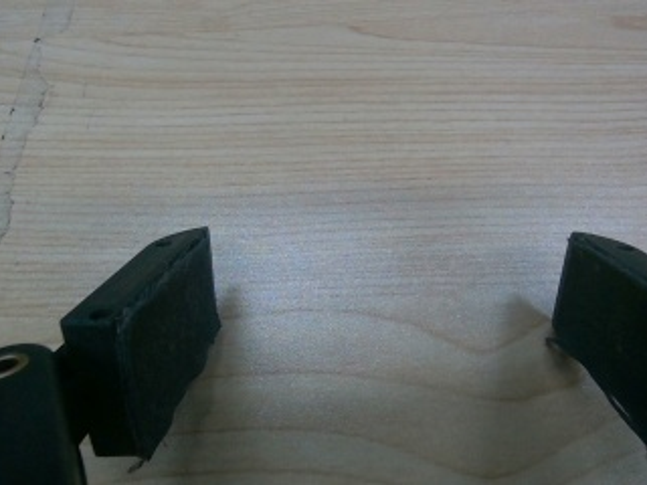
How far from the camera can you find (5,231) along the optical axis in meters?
0.13

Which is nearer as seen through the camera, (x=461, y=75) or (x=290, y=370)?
(x=290, y=370)

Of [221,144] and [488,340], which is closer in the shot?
[488,340]

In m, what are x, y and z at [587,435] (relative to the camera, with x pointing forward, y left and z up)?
(0.101, -0.063, -0.046)

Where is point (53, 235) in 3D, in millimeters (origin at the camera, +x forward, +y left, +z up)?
(125, 75, 2)

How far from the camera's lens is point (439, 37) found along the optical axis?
15.5 cm

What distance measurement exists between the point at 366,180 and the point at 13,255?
0.10 meters

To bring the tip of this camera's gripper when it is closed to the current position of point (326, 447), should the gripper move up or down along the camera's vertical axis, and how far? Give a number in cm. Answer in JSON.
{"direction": "down", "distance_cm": 4.0}

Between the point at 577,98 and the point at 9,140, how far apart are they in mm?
183

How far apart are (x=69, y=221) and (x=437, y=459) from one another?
11.6 centimetres

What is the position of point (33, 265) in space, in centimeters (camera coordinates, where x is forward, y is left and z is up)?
(12.2, 7.8, -0.6)

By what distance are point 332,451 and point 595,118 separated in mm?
131

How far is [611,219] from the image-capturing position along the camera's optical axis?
0.409 feet

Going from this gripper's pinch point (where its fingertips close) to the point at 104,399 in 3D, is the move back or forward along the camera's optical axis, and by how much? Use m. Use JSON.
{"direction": "back", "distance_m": 0.045}

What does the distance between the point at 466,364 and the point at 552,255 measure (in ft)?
0.14

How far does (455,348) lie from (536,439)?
27mm

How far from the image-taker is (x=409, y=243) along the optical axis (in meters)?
0.12

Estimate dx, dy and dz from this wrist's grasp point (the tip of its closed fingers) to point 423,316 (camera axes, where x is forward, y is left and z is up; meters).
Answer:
(0.001, -0.011, -0.012)

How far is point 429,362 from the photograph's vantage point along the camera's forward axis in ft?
0.36

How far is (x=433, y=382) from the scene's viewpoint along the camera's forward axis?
10.7 centimetres

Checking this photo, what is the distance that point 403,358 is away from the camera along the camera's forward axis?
109mm

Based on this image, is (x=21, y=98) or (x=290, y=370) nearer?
(x=290, y=370)

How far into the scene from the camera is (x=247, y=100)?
145mm

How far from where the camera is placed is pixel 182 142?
0.14 metres

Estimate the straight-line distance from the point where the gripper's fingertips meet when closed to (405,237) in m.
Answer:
0.02
